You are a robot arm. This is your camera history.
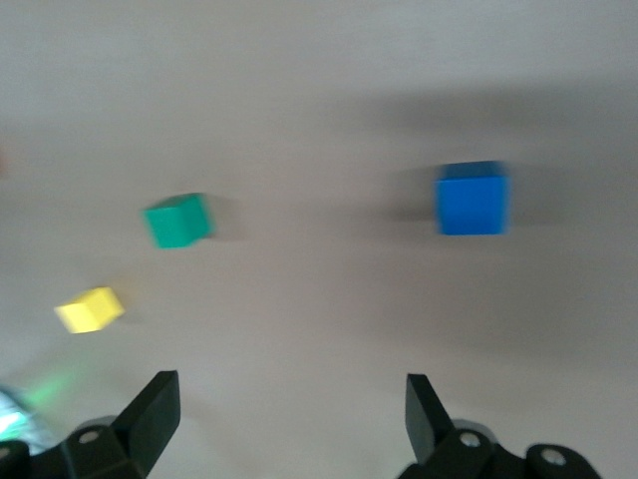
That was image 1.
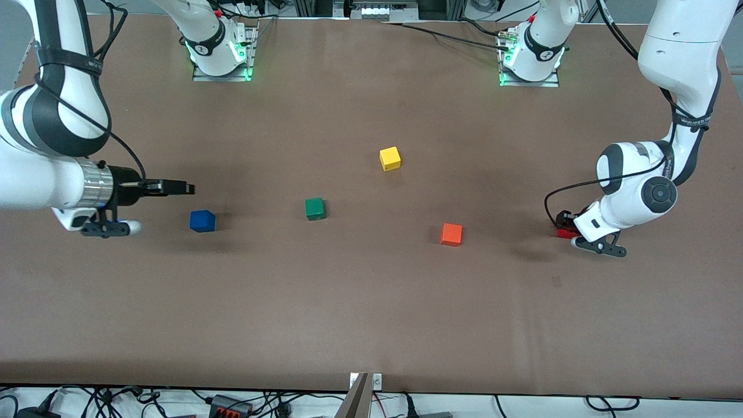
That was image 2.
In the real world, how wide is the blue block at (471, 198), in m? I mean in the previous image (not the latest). 0.056 m
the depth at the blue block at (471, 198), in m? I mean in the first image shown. 0.307 m
